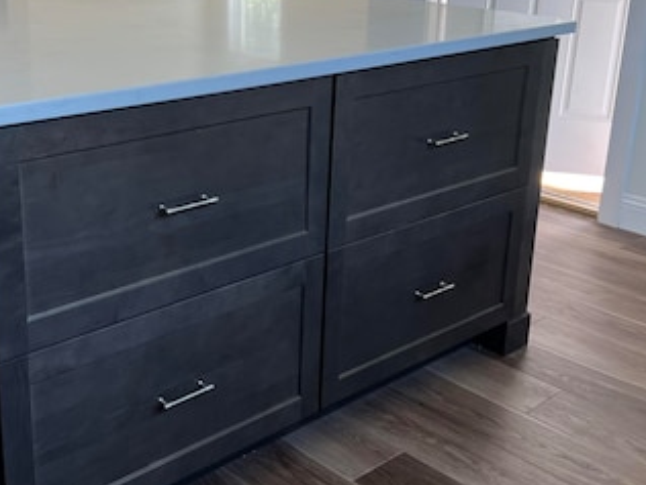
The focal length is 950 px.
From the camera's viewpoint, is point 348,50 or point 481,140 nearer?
point 348,50

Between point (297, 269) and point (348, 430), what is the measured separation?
20.7 inches

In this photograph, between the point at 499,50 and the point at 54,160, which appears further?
the point at 499,50

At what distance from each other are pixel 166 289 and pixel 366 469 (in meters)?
0.70

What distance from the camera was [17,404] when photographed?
4.95ft

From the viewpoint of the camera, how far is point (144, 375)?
170 centimetres

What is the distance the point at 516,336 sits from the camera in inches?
105

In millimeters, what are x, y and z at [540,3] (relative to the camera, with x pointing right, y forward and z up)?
(875, 3833, 964)

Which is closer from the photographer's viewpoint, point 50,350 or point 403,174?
point 50,350

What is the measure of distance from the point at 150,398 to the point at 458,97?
0.99 m

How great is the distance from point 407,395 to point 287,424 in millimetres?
480

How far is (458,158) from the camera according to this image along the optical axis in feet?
7.38

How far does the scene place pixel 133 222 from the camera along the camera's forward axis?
1581 mm

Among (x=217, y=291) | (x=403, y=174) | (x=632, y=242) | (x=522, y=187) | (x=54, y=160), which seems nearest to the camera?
(x=54, y=160)

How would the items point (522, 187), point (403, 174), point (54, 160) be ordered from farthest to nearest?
point (522, 187) > point (403, 174) > point (54, 160)

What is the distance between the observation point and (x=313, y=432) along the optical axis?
2.23m

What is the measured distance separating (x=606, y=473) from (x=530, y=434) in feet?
0.65

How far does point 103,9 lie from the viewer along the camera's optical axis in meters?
2.24

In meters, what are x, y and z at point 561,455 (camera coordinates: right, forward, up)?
(0.54, 2.21, -0.48)

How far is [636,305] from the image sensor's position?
3006mm

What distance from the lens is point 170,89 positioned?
152cm

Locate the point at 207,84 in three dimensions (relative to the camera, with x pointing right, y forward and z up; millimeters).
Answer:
(-194, 1577, 265)

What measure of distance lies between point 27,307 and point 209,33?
2.50 ft
